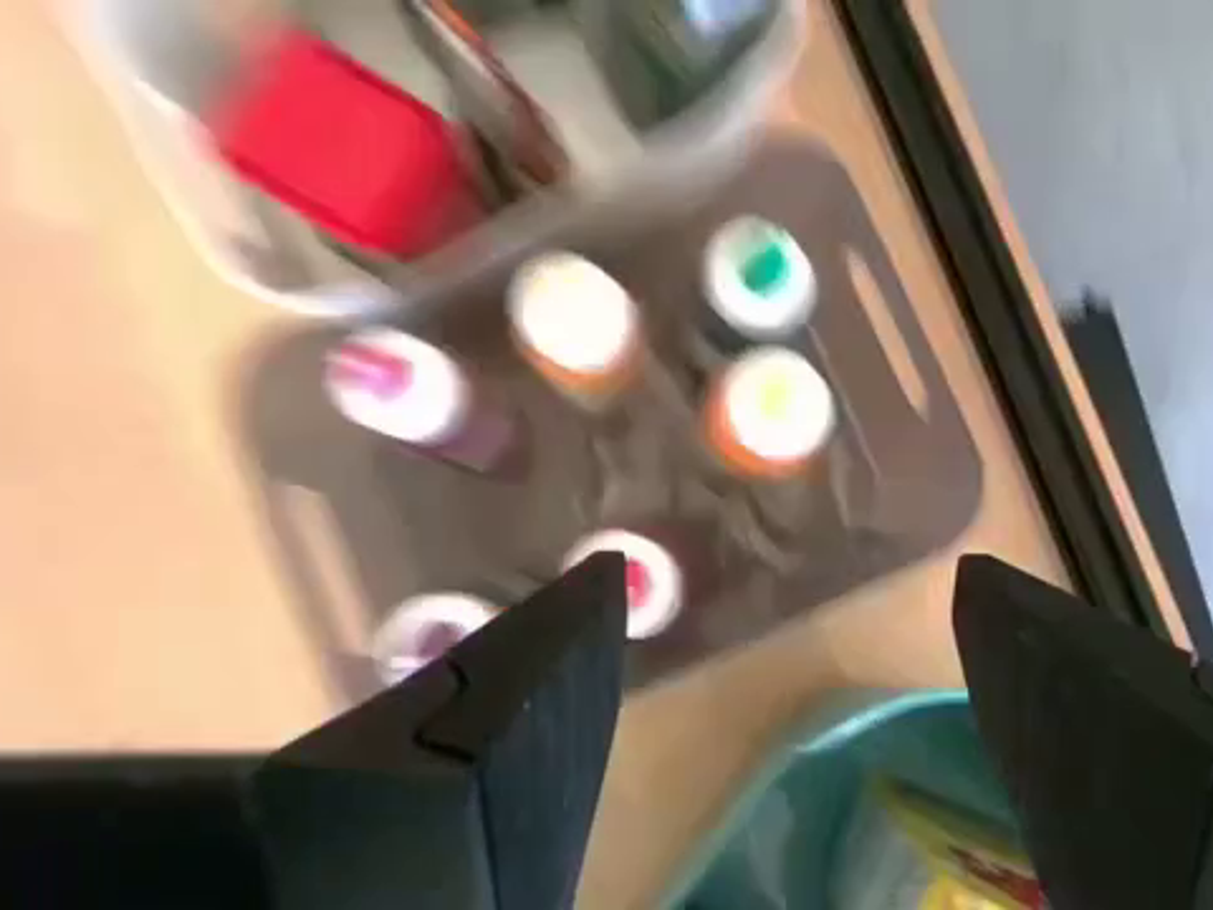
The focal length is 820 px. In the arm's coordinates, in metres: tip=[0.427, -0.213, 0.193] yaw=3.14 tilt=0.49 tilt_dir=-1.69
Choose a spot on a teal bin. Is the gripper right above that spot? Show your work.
Teal bin: pixel (885, 734)
Where the gripper would land: (715, 568)
Error right in the picture ≈ 0.063 m
Error up in the picture ≈ -0.062 m
Picture right, in the arm's axes = (cos(yaw), sin(yaw)) = (cos(3.14), sin(3.14)) = (-1.000, 0.002)
Picture up, in the arm's axes = (-sin(yaw), cos(yaw)) = (-0.002, -1.000)
Move = error right × picture right + error up × picture up = 0.063 × (-1.000, 0.002) + (-0.062) × (-0.002, -1.000) = (-0.063, 0.062) m
Target = tip + move = (0.427, -0.213) + (-0.063, 0.062) = (0.364, -0.151) m
Length of the move = √((-0.063)² + 0.062²) = 0.088 m
Lined up (within 0.02 m)? 0.088 ≥ 0.02, so no
